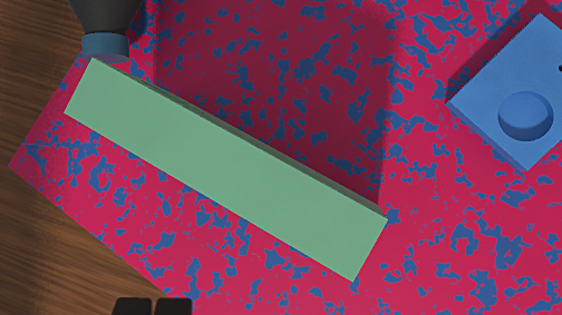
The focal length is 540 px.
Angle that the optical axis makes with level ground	82°
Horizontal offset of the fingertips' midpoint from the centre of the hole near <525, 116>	14.4 centimetres
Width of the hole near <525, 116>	2.9 centimetres
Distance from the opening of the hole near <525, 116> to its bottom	0.9 centimetres
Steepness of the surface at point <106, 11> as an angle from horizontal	40°
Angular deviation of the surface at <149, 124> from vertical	90°
